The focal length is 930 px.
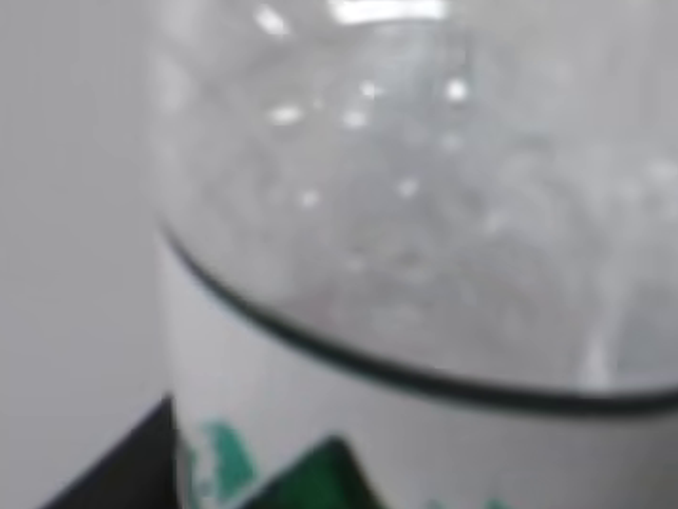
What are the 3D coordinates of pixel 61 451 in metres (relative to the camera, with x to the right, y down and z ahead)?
(-0.090, 0.064, 0.324)

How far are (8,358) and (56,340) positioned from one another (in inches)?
0.59

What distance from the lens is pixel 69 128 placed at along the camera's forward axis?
330 mm

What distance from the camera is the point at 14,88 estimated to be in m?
0.33

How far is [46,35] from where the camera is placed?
1.083ft

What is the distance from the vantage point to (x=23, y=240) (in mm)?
325

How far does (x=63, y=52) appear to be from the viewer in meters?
0.33

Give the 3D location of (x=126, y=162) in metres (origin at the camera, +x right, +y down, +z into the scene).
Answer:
(-0.073, -0.032, 0.331)

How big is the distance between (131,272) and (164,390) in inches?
1.64

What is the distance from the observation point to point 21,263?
0.33 meters

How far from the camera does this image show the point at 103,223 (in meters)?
0.33

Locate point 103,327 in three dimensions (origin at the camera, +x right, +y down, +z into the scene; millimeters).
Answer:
(-79, 24, 329)

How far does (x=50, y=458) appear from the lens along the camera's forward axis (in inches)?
12.74

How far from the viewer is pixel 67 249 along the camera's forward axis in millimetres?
328
